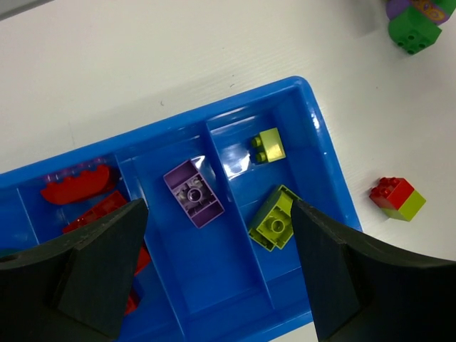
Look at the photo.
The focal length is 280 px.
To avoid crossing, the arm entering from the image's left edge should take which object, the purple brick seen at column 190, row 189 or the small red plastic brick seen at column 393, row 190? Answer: The purple brick.
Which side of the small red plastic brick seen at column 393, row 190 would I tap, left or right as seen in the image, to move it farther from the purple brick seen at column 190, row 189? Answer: Left.
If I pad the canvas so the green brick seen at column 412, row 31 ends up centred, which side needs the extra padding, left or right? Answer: Right.
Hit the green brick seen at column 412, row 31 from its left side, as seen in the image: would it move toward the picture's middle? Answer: No.
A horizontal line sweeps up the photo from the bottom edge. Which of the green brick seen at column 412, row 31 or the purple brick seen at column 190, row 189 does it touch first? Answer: The purple brick.
